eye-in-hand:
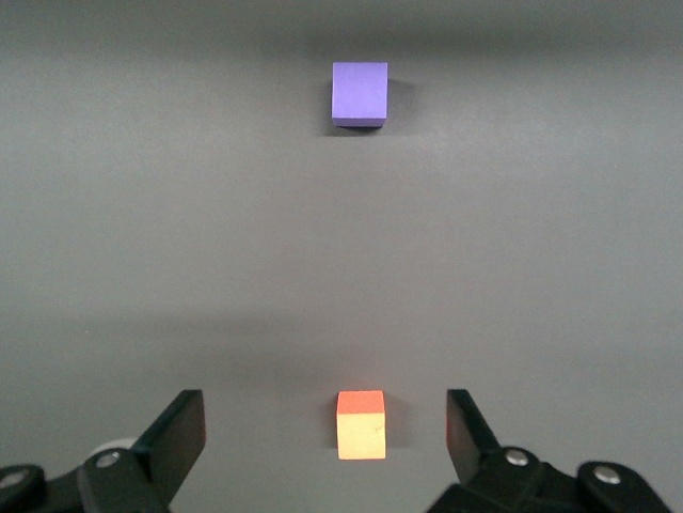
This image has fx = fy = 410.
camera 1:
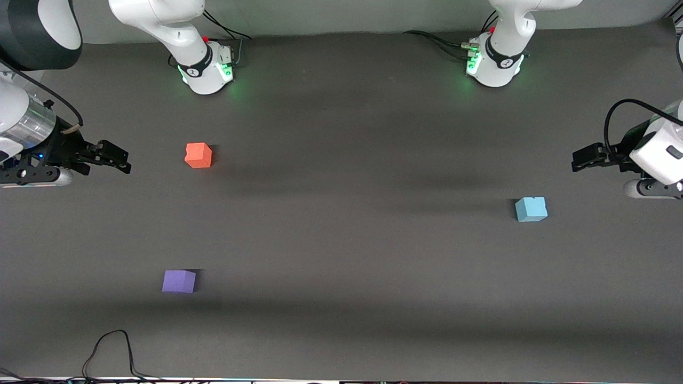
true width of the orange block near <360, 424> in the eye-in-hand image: 6.1 centimeters
